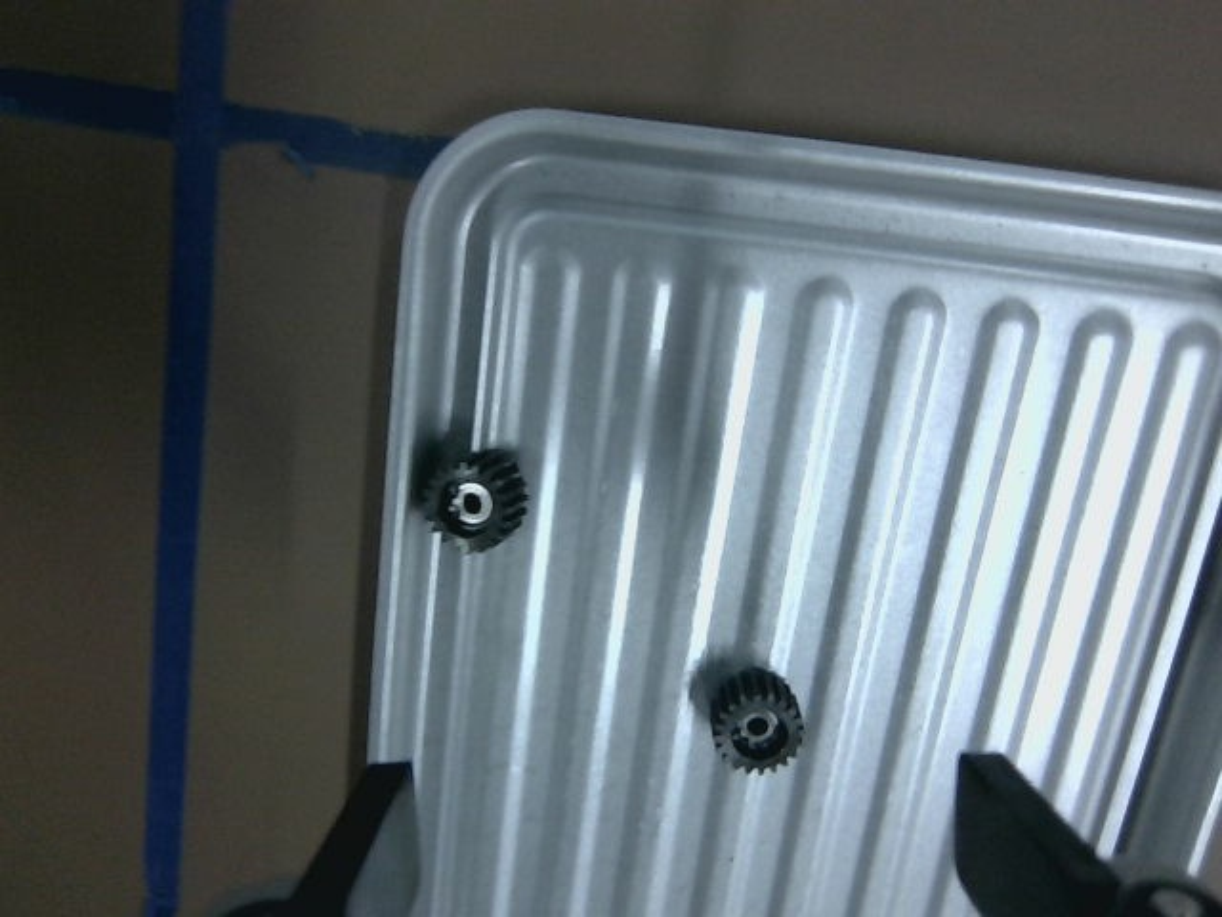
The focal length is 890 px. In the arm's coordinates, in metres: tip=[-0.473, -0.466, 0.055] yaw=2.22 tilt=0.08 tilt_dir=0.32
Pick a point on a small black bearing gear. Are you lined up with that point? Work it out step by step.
Small black bearing gear: pixel (757, 717)
Where the gripper would land: (669, 653)
Error right in the picture ≈ 0.021 m
Error up in the picture ≈ -0.014 m
Picture right, in the arm's axes = (cos(yaw), sin(yaw)) = (cos(2.22), sin(2.22)) = (-0.605, 0.797)
Picture up, in the arm's axes = (-sin(yaw), cos(yaw)) = (-0.797, -0.605)
Move = error right × picture right + error up × picture up = 0.021 × (-0.605, 0.797) + (-0.014) × (-0.797, -0.605) = (-0.002, 0.025) m
Target = tip + move = (-0.473, -0.466) + (-0.002, 0.025) = (-0.475, -0.441) m
Length of the move = √((-0.002)² + 0.025²) = 0.025 m
Lined up (within 0.02 m)? 0.025 ≥ 0.02, so no
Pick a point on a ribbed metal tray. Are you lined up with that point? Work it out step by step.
Ribbed metal tray: pixel (860, 419)
Where the gripper would land: (669, 653)
Error right in the picture ≈ 0.044 m
Error up in the picture ≈ 0.056 m
Picture right, in the arm's axes = (cos(yaw), sin(yaw)) = (cos(2.22), sin(2.22)) = (-0.605, 0.797)
Picture up, in the arm's axes = (-sin(yaw), cos(yaw)) = (-0.797, -0.605)
Move = error right × picture right + error up × picture up = 0.044 × (-0.605, 0.797) + 0.056 × (-0.797, -0.605) = (-0.071, 0.001) m
Target = tip + move = (-0.473, -0.466) + (-0.071, 0.001) = (-0.544, -0.465) m
Length of the move = √((-0.071)² + 0.001²) = 0.071 m
Lined up (within 0.02 m)? 0.071 ≥ 0.02, so no
